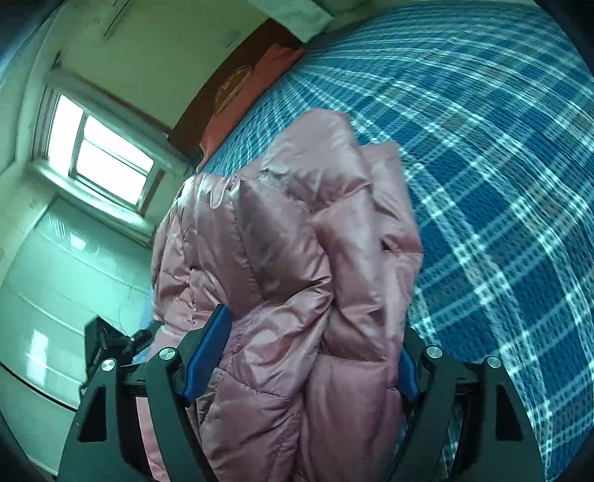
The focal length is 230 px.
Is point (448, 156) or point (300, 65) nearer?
point (448, 156)

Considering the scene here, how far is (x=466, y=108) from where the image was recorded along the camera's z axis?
112 mm

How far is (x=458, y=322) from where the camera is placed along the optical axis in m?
0.080

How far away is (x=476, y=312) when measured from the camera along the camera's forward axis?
0.075 m

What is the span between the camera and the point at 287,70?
0.938 metres

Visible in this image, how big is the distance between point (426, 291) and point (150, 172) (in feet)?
7.975

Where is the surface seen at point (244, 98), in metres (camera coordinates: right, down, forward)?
(-0.318, -0.879, 1.113)

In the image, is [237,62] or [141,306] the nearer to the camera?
[237,62]

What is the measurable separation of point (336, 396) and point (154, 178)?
2379 mm

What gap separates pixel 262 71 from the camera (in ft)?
3.455

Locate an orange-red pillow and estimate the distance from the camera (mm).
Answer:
(244,85), 1103 mm

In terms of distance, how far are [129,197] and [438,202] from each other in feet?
9.329

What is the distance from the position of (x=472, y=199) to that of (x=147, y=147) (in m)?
2.015

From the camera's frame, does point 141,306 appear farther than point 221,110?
Yes

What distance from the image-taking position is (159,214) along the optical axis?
2.061 meters

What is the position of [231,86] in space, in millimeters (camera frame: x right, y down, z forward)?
(-412, -1005, 1116)

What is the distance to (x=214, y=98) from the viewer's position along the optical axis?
139.0 cm

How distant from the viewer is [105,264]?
179.4 centimetres

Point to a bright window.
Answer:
(100,148)

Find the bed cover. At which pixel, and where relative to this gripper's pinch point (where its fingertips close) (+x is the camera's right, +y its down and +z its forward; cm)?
(482, 185), offset (10.2, -7.1, -3.7)
